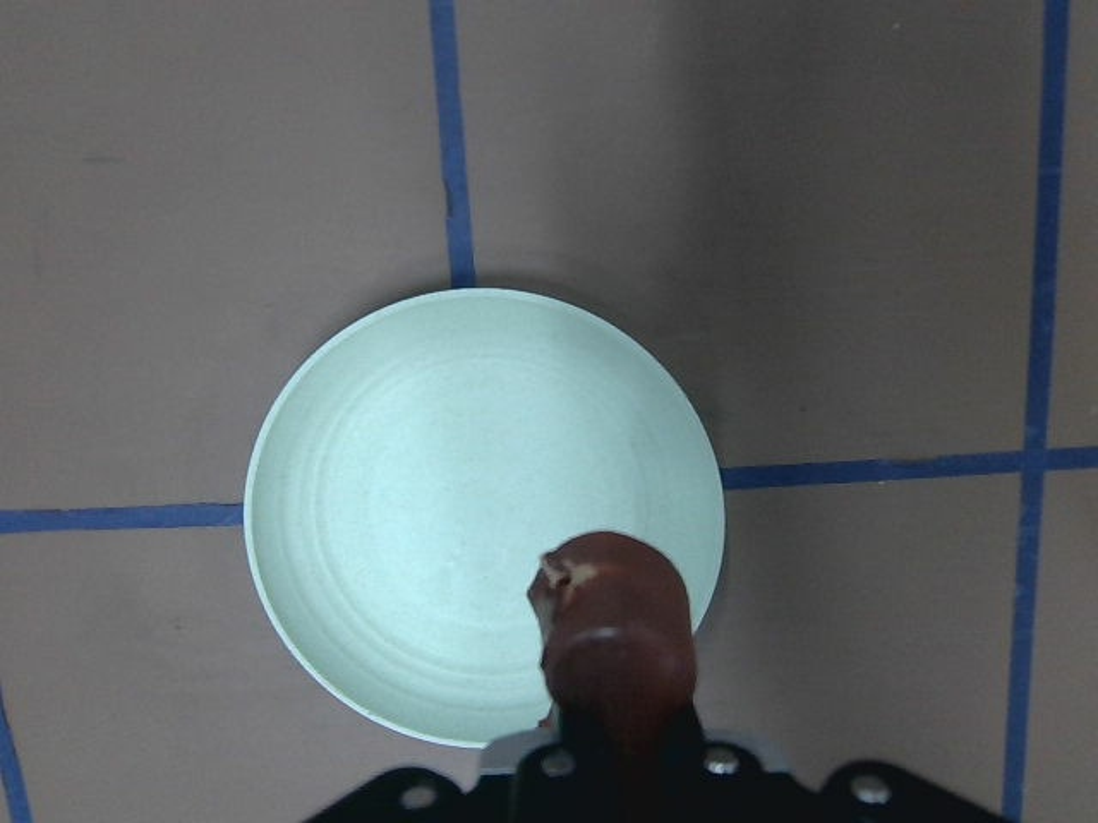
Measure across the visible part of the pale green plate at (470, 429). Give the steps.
Actual span ≈ 19.8 cm
Edge pixels: (275, 627), (675, 383)
Apparent span = sqrt((675 - 275)^2 + (627 - 383)^2) = 469 px
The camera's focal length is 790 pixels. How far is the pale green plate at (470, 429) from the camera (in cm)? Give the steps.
Distance from the camera = focal length * actual span / apparent span = 790 * 19.8 / 469 = 33.4 cm
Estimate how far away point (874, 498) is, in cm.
35.1
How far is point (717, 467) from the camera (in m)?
0.322
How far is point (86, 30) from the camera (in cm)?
32.0
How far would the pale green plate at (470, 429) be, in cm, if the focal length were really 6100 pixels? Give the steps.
Distance from the camera = focal length * actual span / apparent span = 6100 * 19.8 / 469 = 257.5 cm
